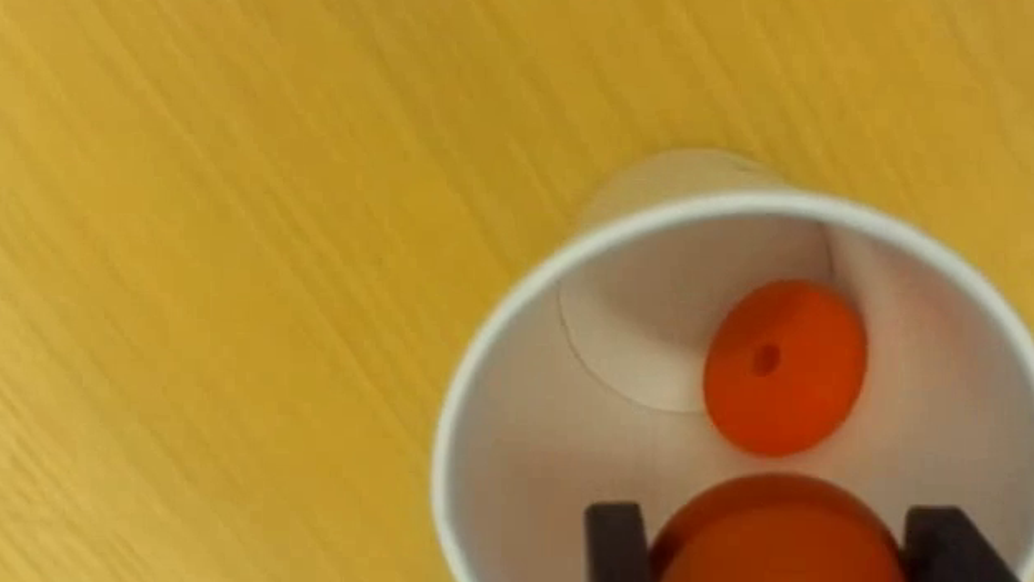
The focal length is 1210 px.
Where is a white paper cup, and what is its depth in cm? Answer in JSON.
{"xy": [573, 425], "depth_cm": 25.1}
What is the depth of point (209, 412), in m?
0.290
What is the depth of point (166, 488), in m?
0.299
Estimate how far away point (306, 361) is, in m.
0.284
